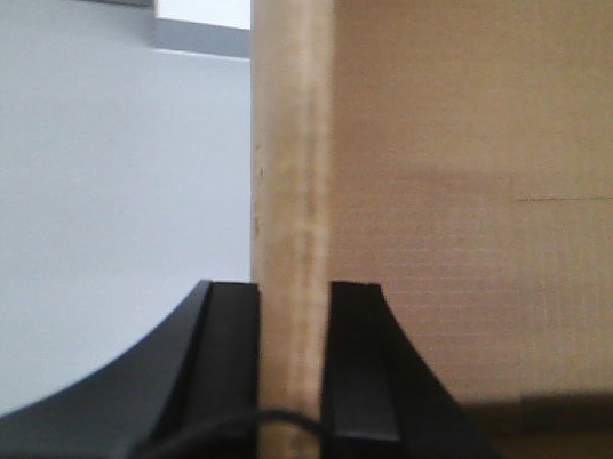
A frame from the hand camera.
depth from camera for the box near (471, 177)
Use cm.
Around 31.8 centimetres.
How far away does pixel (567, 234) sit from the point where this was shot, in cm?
Its depth is about 33.0 centimetres.
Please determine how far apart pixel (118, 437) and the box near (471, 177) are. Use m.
~0.284 metres
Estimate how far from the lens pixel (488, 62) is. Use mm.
324 millimetres or so.
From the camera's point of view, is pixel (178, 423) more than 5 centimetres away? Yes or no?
yes
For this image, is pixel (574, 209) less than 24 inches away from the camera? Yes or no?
yes
